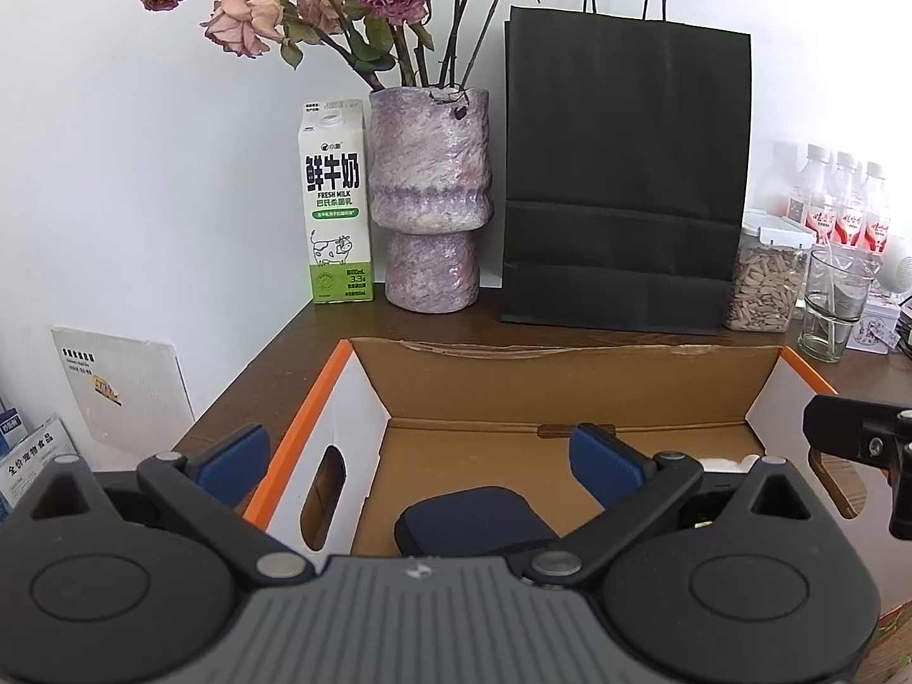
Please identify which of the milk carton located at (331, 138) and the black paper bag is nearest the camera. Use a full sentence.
In this photo, of the milk carton located at (331, 138) and the black paper bag, the one closer to the camera is the black paper bag.
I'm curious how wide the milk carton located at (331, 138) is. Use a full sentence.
To fit around the milk carton located at (331, 138), the fingers should spread 7.1 centimeters.
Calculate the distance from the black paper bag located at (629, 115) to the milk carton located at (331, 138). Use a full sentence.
The straight-line distance between the black paper bag located at (629, 115) and the milk carton located at (331, 138) is 31.3 centimeters.
